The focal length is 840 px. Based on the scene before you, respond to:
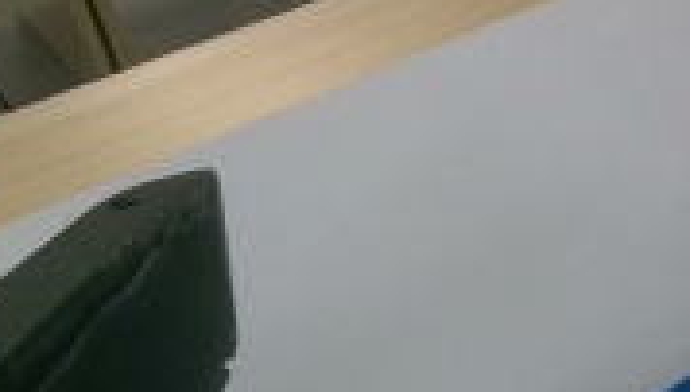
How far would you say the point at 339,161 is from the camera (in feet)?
0.917

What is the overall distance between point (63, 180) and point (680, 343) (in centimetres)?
22.6

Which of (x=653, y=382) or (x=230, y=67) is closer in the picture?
(x=653, y=382)

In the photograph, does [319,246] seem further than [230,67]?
No

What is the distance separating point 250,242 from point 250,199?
19 millimetres

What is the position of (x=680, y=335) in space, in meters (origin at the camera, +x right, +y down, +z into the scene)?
(0.085, 0.036, 0.204)

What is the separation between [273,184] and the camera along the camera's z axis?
0.276m

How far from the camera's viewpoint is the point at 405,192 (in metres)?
0.263

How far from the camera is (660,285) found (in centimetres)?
21.8

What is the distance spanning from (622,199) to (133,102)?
20.8 cm

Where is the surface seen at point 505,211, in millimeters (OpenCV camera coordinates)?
(48, 5, 249)

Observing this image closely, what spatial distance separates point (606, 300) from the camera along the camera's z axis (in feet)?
0.711

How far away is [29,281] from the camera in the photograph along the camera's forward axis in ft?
0.247

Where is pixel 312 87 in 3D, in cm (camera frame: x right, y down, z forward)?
(-1.2, -4.5, 35.5)

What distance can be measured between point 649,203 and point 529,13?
0.119m

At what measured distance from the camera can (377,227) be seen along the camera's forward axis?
253mm

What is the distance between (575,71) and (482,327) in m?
0.122

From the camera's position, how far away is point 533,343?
21.2 centimetres

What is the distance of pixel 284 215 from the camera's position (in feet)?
0.864

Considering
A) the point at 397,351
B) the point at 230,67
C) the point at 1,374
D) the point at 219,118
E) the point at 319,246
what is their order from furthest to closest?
the point at 230,67 > the point at 219,118 > the point at 319,246 > the point at 397,351 > the point at 1,374

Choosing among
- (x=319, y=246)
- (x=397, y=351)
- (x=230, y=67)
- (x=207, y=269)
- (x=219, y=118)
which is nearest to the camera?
(x=207, y=269)

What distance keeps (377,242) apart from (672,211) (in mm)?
87

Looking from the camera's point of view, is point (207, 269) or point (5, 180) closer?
point (207, 269)
